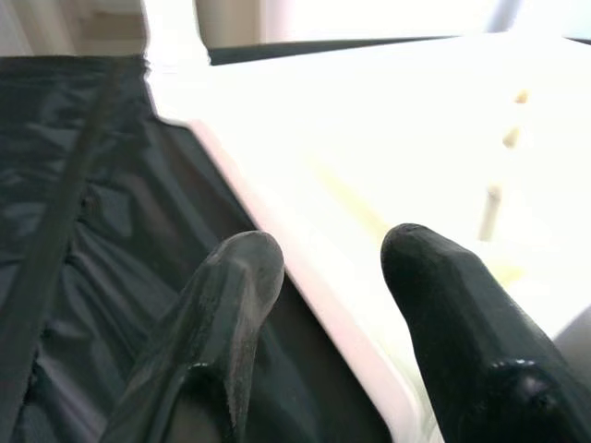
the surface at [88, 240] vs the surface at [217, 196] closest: the surface at [88, 240]
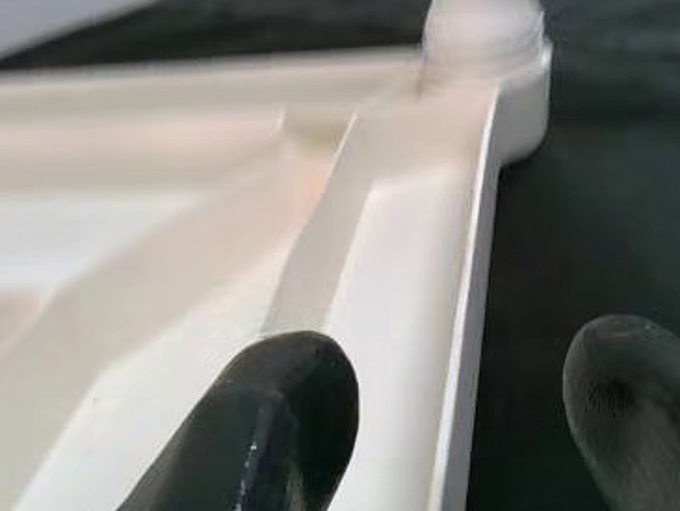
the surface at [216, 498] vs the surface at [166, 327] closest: the surface at [216, 498]
